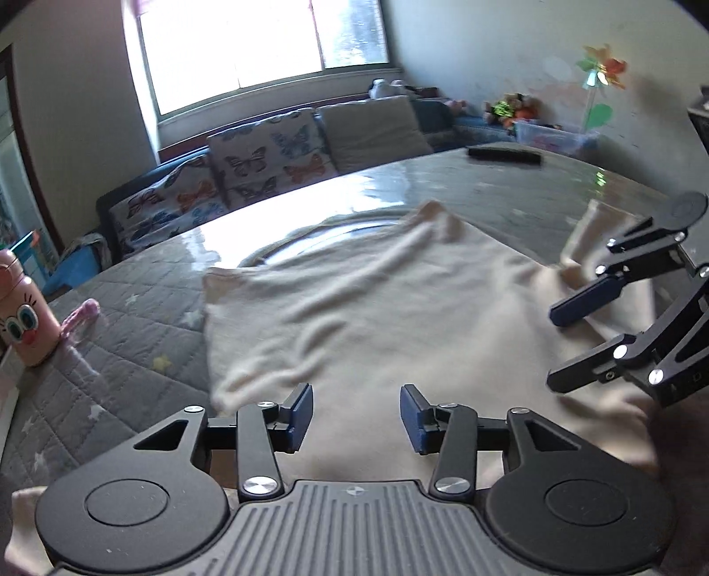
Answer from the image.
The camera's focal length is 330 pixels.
### Depth to point (473,109), please.
Maybe 1927 mm.

### Between point (399,122) and point (485,266), what's closest to the camera?
Closer: point (485,266)

### What's the depth to point (554,63)?
Around 1167 mm.

### Report the depth value at point (449,390).
That's 183 mm.

### Where along the depth axis is point (402,192), counting from the camera?
It's about 464 mm away.

### How far off is point (572,401) from whoever took this picture?
About 157 mm from the camera.

### Estimate how far point (399,122) lies from point (554,63) in the physical scene.
Just about 1040 mm.

